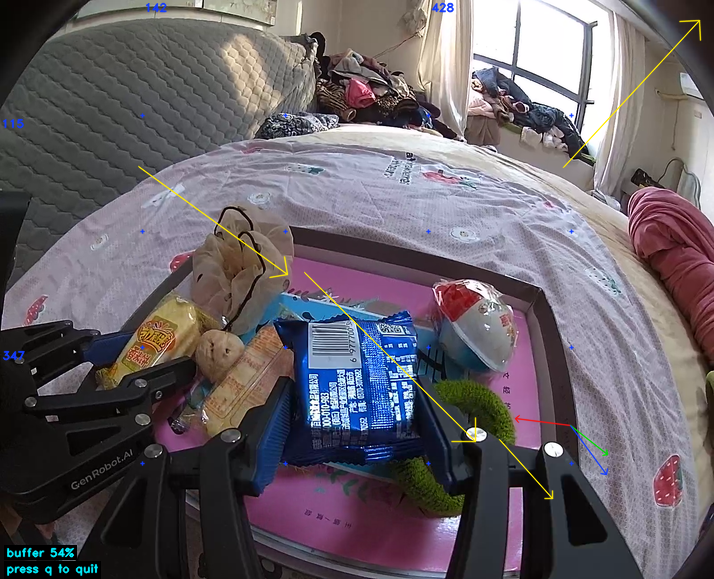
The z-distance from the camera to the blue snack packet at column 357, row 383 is 105 mm.
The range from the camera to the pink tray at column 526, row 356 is 183 mm.
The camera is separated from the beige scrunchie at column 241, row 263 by 188 mm.
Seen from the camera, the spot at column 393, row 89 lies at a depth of 1273 mm.
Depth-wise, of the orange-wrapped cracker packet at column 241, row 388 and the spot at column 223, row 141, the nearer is the orange-wrapped cracker packet at column 241, row 388.
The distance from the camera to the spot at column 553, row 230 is 347 mm.
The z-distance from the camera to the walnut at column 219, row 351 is 148 mm.
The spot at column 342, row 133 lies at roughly 904 mm from the camera.
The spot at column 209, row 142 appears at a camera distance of 660 mm.
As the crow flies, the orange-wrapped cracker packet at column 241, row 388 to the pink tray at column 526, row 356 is 202 mm.
